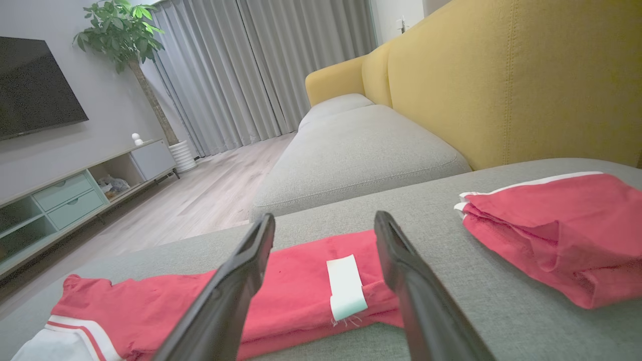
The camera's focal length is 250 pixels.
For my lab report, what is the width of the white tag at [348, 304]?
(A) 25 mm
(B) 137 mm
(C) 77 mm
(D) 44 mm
A
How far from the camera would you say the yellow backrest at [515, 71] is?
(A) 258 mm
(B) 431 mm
B
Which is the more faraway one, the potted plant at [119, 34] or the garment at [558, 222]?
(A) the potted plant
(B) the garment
A
